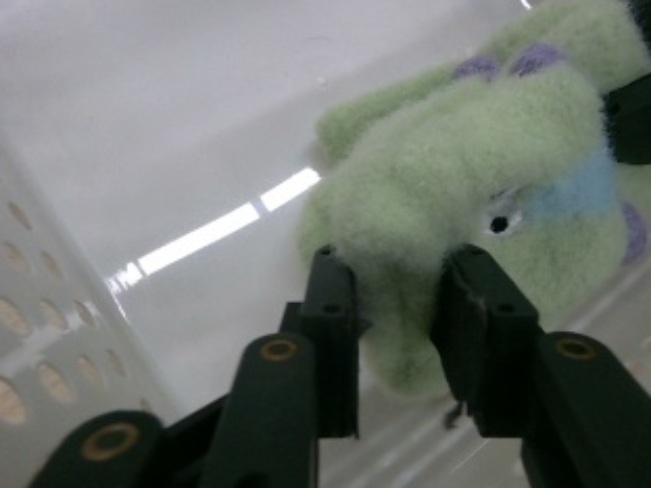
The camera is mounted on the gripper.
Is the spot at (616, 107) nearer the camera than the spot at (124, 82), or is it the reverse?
It looks like the spot at (616, 107) is nearer.
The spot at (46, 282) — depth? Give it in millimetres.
I'd say 115 mm.
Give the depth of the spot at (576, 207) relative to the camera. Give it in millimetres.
Around 88 mm.
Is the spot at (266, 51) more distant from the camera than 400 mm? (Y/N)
N
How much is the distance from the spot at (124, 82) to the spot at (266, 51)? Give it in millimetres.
About 49 mm.
